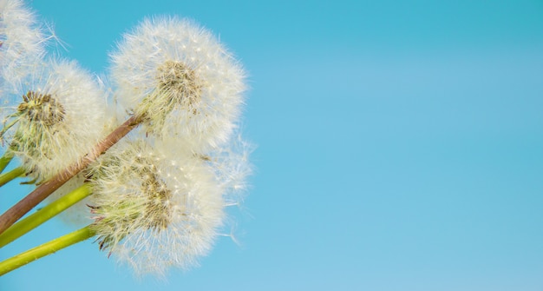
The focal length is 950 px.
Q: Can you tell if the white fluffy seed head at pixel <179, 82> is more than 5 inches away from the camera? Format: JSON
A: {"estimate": true}
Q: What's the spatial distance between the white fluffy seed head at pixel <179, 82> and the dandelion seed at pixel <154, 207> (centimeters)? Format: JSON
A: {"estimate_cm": 3.8}
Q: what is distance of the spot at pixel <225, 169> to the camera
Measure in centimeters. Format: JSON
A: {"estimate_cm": 30.9}
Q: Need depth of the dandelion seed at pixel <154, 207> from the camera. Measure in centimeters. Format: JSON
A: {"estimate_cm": 28.5}
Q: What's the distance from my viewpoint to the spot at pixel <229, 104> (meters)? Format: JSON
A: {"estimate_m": 0.297}
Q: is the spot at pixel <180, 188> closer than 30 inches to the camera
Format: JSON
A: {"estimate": true}
